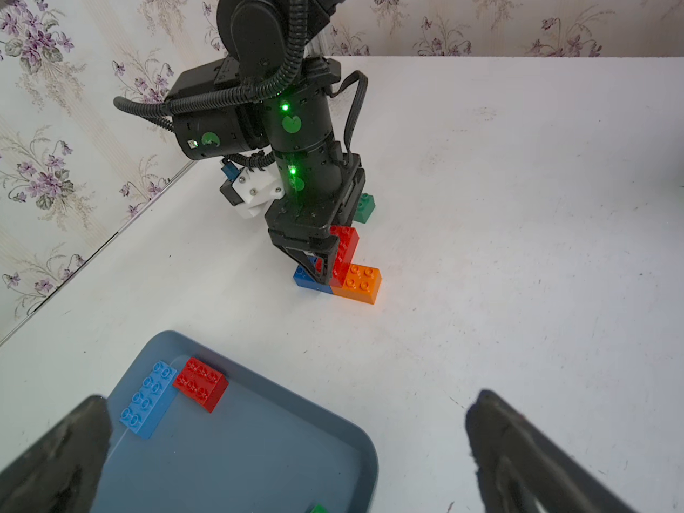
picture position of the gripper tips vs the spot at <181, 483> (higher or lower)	higher
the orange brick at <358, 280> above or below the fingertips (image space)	above
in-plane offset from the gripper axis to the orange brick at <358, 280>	0.072 m to the right and 0.160 m down
